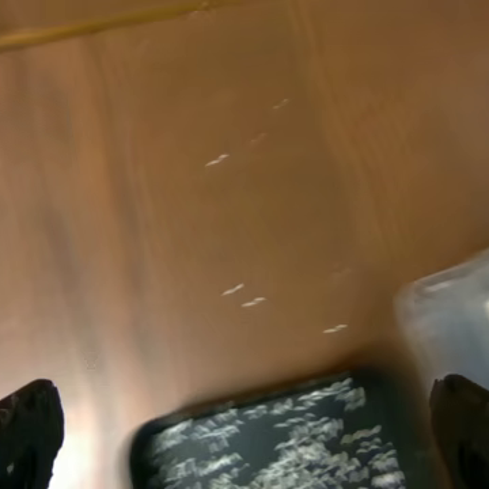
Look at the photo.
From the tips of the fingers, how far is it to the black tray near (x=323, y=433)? 256 mm.
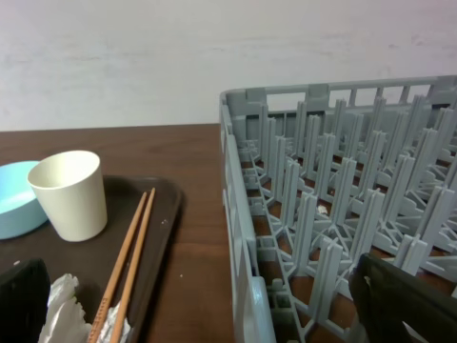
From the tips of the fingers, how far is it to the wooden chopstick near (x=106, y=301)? 210 mm.
